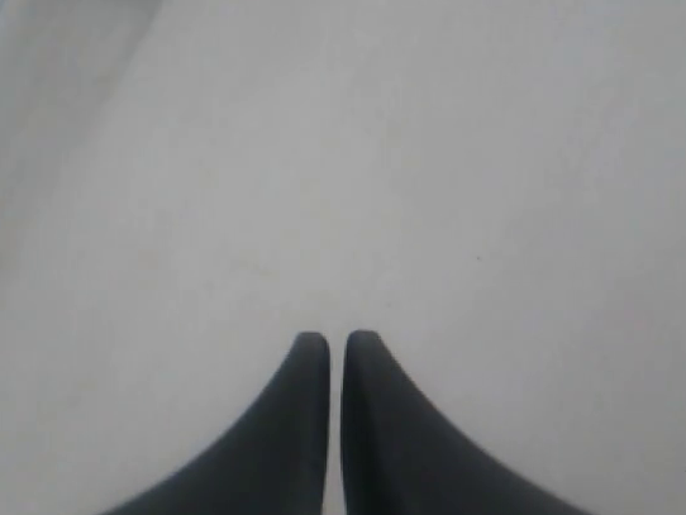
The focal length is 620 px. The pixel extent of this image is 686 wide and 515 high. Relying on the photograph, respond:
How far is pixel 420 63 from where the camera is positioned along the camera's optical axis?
1.105 feet

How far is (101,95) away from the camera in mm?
401

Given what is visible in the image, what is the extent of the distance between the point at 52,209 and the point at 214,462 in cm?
38.7

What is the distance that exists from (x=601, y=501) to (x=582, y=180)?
155 millimetres

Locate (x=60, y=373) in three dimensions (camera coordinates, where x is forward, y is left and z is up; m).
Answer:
(0.404, 0.182, -0.075)

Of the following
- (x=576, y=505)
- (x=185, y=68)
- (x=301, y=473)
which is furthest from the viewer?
(x=185, y=68)

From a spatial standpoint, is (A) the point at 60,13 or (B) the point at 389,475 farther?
(A) the point at 60,13

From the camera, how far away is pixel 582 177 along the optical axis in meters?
0.31

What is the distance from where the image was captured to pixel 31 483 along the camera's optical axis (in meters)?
0.41

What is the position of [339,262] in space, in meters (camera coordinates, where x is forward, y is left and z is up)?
(0.349, 0.002, -0.003)

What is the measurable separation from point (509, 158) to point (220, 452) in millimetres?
278

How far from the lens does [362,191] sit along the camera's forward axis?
0.35 m

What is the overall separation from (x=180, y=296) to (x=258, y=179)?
0.09m

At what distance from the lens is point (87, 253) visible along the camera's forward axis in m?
0.40

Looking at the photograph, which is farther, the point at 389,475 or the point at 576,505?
the point at 576,505

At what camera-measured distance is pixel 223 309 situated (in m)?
0.37

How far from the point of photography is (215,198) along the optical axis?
374 mm

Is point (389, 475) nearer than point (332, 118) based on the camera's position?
Yes

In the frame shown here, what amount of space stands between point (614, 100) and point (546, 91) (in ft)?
0.11

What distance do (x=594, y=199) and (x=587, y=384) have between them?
0.297ft

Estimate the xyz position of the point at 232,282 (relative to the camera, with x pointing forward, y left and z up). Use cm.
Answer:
(36.9, 6.6, -1.5)

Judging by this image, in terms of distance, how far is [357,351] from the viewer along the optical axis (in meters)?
0.11

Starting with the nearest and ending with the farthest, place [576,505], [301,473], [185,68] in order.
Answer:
[301,473]
[576,505]
[185,68]
